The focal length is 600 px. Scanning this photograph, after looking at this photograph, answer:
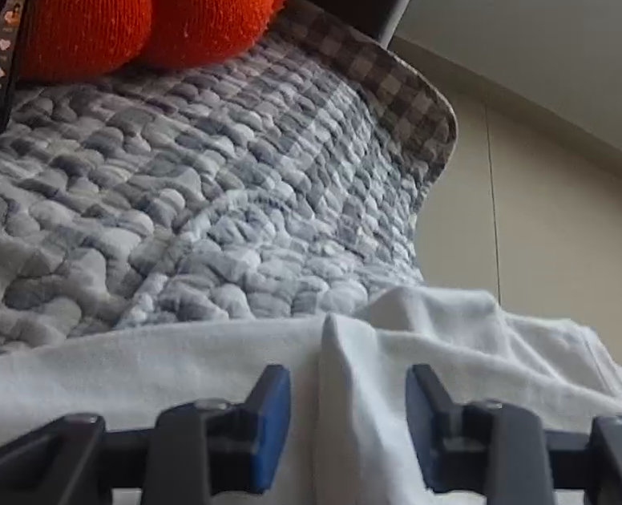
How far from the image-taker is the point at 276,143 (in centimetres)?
36.7

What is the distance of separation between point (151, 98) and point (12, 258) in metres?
0.175

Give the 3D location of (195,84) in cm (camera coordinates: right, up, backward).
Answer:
(-7.7, 11.1, -38.4)

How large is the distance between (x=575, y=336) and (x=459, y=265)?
0.877 metres

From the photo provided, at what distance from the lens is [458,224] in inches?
49.00

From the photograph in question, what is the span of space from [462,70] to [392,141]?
63.22 inches

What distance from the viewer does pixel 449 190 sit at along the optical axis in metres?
1.351

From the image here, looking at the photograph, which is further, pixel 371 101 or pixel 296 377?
pixel 371 101

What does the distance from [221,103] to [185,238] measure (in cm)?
16.8

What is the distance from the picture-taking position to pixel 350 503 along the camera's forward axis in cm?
14.8

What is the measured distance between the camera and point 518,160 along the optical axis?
5.582ft

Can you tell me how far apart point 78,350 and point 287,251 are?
11.6 centimetres

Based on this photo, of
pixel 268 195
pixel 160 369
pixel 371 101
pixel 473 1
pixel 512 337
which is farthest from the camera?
pixel 473 1

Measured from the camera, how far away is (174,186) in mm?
281

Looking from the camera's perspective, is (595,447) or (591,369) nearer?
(595,447)

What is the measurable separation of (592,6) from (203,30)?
1.883 m

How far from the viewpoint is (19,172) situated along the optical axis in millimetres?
242

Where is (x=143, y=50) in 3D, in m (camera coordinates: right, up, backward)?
(-0.101, 0.120, -0.335)

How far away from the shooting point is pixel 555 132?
199.5 cm

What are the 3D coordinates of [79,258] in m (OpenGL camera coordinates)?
(-0.085, -0.003, -0.209)

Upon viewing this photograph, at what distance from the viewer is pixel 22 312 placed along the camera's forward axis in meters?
0.186

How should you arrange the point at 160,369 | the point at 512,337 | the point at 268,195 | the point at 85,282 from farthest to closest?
the point at 268,195
the point at 512,337
the point at 85,282
the point at 160,369

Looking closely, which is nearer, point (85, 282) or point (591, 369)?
point (85, 282)
